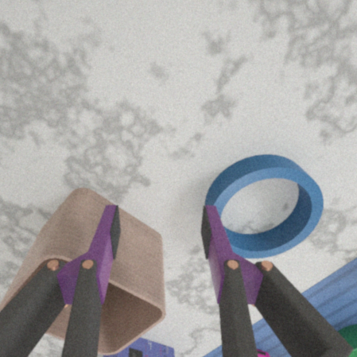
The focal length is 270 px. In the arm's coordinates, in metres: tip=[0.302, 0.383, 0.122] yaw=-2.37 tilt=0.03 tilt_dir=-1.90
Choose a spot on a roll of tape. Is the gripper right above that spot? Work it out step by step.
Roll of tape: pixel (285, 229)
Where the gripper would land: (158, 168)
Gap right in the image ≈ 0.118 m
Gap up in the image ≈ -0.060 m
Image right, in the arm's axes = (cos(yaw), sin(yaw)) = (cos(-2.37), sin(-2.37)) = (-0.717, -0.697)
Image up, in the arm's axes = (-sin(yaw), cos(yaw)) = (0.697, -0.717)
Move = gap right × image right + gap up × image up = 0.118 × (-0.717, -0.697) + (-0.060) × (0.697, -0.717) = (-0.126, -0.039) m
Target = tip + move = (0.302, 0.383) + (-0.126, -0.039) = (0.176, 0.344) m
Distance to move = √((-0.126)² + (-0.039)²) = 0.132 m
Lined up (within 0.02 m)? 0.132 ≥ 0.02, so no
